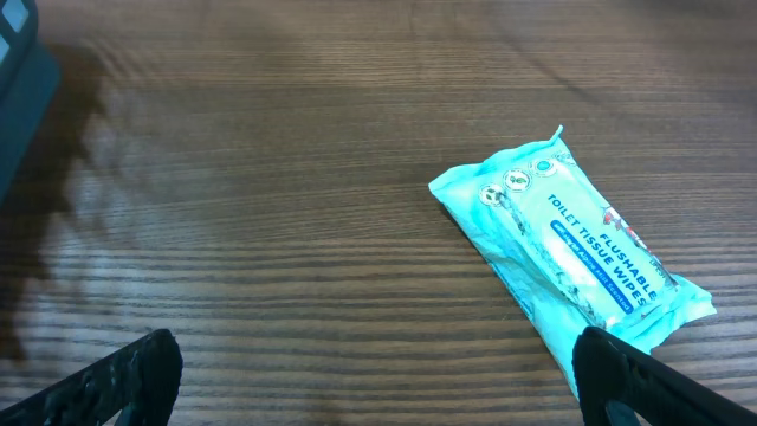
If the gripper were to line up with the wipes pack, would it shift left or right? right
Give the along-axis distance from the fingertip plane to the wipes pack. I need it in meters. No need to be exact. Digits only. 0.08
